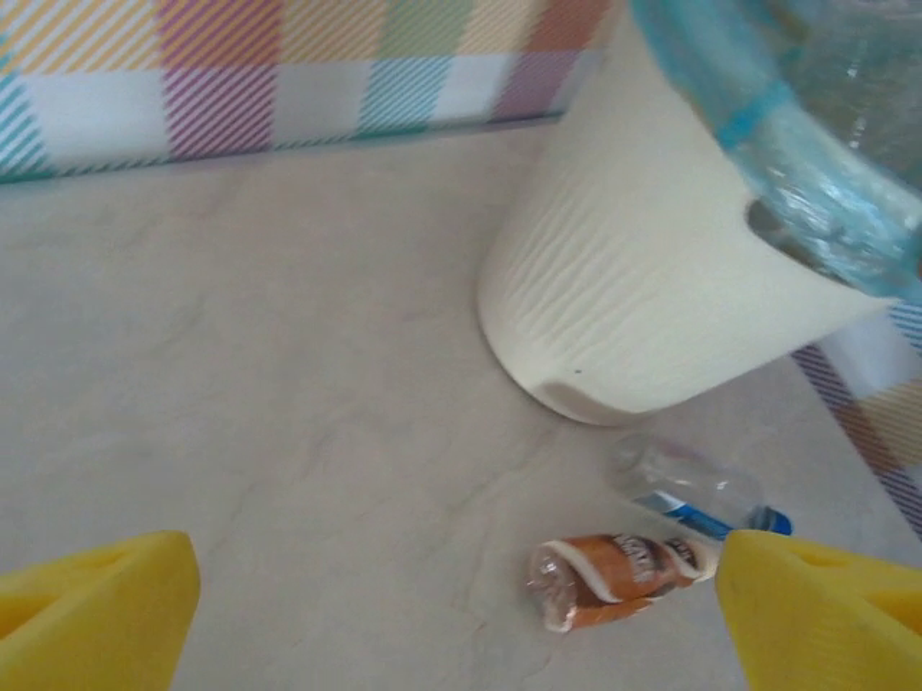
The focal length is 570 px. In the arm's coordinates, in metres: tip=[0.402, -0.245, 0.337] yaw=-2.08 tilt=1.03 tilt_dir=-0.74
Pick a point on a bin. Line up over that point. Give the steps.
Bin: pixel (649, 288)
Where the gripper would land: (272, 645)
Error right in the picture ≈ 0.168 m
Error up in the picture ≈ 0.180 m
Picture right, in the arm's axes = (cos(yaw), sin(yaw)) = (cos(-2.08), sin(-2.08)) = (-0.487, -0.873)
Picture up, in the arm's axes = (-sin(yaw), cos(yaw)) = (0.873, -0.487)
Move = error right × picture right + error up × picture up = 0.168 × (-0.487, -0.873) + 0.180 × (0.873, -0.487) = (0.075, -0.234) m
Target = tip + move = (0.402, -0.245) + (0.075, -0.234) = (0.477, -0.479) m
Distance to move = √(0.075² + (-0.234)²) = 0.246 m
Lined up to begin with (within 0.02 m)? 0.246 ≥ 0.02, so no
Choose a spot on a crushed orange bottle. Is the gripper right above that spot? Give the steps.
Crushed orange bottle: pixel (620, 573)
Where the gripper would land: (272, 645)
Error right in the picture ≈ 0.217 m
Error up in the picture ≈ 0.043 m
Picture right, in the arm's axes = (cos(yaw), sin(yaw)) = (cos(-2.08), sin(-2.08)) = (-0.487, -0.873)
Picture up, in the arm's axes = (-sin(yaw), cos(yaw)) = (0.873, -0.487)
Move = error right × picture right + error up × picture up = 0.217 × (-0.487, -0.873) + 0.043 × (0.873, -0.487) = (-0.068, -0.210) m
Target = tip + move = (0.402, -0.245) + (-0.068, -0.210) = (0.334, -0.455) m
Distance to move = √((-0.068)² + (-0.210)²) = 0.221 m
Lined up (within 0.02 m)? 0.221 ≥ 0.02, so no
